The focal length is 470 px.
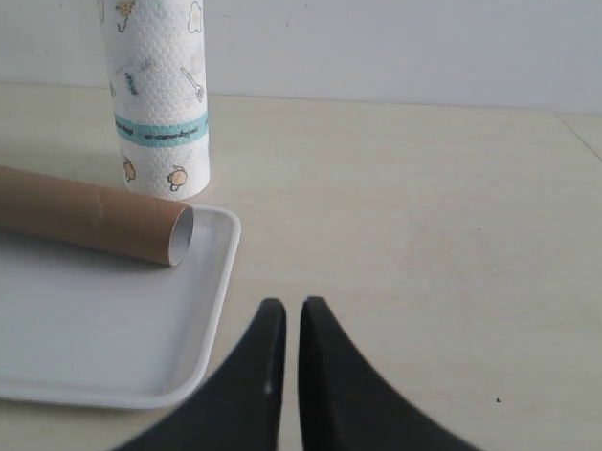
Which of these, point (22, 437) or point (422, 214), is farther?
point (422, 214)

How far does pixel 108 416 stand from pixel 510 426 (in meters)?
0.23

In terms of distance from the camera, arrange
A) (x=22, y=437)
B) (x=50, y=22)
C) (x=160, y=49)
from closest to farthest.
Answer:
(x=22, y=437) → (x=160, y=49) → (x=50, y=22)

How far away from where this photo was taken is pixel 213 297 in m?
0.35

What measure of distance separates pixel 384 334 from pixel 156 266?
0.601ft

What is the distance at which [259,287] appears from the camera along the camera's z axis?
364mm

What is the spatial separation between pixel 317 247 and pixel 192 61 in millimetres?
187

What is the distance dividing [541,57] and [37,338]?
0.64 metres

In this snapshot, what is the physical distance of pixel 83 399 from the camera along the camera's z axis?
0.28 m

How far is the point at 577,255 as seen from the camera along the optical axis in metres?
0.41

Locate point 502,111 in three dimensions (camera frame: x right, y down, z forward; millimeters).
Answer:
(282, -160, 658)

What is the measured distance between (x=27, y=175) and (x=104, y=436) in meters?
0.22

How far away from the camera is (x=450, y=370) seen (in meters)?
0.31

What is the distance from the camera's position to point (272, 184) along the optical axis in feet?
1.58

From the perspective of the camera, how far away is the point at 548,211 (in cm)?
46.4

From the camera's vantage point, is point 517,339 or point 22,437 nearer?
point 22,437

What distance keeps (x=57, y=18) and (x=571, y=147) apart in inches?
26.28

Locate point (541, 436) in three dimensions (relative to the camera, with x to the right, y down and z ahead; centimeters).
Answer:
(13.8, 12.1, 28.1)

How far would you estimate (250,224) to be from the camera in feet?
1.40

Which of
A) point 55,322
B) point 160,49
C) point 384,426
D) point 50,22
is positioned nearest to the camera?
point 384,426

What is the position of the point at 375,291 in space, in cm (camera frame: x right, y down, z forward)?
(5.7, 5.1, 36.6)

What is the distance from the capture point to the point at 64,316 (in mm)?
332

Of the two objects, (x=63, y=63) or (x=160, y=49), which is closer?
(x=160, y=49)
